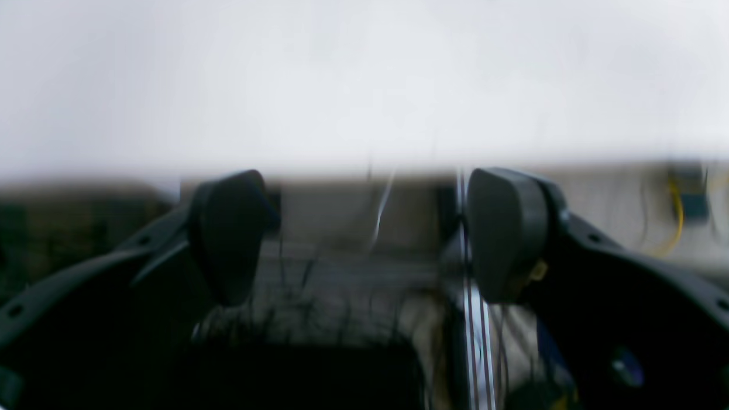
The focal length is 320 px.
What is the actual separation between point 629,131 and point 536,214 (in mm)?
180

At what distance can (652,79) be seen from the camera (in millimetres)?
189

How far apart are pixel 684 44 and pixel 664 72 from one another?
0.071 ft

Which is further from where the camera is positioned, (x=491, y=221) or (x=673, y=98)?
(x=673, y=98)

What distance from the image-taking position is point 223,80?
211 mm

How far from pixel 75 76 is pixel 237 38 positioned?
0.359ft

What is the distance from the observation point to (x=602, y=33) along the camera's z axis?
192 mm

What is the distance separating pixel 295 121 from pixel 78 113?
0.143 meters

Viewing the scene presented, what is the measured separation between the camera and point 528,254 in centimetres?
7.2

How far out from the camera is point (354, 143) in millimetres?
203

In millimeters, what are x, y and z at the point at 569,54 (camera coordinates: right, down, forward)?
(128, -94, 194)

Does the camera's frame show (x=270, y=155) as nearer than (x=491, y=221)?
No

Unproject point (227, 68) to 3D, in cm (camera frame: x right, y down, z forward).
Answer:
(-8.9, -8.9, 21.1)

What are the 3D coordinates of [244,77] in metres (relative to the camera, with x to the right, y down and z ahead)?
(-0.078, -0.083, 0.210)

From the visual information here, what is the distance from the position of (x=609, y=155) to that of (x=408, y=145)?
125 millimetres

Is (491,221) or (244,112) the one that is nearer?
(491,221)

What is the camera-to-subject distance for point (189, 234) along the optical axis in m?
0.074

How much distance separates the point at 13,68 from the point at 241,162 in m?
0.169

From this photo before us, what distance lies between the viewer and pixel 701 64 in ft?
0.609

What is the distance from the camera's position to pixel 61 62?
0.213 m

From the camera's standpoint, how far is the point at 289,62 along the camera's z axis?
208 millimetres
